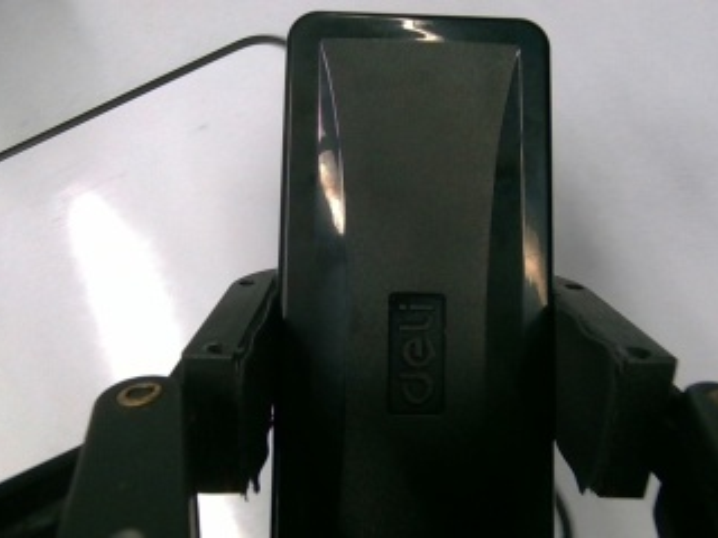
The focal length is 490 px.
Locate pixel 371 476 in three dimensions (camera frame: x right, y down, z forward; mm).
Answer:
(2, 32, 76)

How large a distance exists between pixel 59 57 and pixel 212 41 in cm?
6.0

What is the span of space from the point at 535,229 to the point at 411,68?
0.109 feet

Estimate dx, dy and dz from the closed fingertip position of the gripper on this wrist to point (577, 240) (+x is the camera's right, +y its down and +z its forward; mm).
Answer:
(66, -16, 52)

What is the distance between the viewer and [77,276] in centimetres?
16.3

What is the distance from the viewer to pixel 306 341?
7.8cm

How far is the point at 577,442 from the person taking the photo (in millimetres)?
71

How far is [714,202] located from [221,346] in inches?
6.89

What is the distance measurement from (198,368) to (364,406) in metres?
0.027

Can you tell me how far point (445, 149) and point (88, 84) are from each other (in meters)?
0.166

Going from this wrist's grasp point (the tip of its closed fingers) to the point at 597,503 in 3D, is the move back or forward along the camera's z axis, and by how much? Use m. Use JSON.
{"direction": "forward", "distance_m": 0.030}

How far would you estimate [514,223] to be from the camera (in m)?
0.079

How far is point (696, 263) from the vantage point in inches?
6.36

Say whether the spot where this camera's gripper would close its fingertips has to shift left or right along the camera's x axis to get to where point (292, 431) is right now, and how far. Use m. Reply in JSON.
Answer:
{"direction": "left", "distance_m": 0.018}

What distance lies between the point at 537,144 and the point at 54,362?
158 millimetres

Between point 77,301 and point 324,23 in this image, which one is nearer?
point 324,23

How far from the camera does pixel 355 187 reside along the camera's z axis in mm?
79

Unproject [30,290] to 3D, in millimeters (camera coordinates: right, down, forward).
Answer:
(-111, 7, 163)

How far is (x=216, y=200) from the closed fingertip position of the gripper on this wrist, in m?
0.085

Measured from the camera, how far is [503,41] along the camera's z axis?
0.263 feet

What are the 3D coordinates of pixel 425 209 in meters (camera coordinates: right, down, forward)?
(0.011, -0.009, 0.078)

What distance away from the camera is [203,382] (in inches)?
2.46

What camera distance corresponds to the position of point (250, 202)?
0.549 feet

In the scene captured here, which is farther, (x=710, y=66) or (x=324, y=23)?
(x=710, y=66)

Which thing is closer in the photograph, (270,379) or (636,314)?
(270,379)
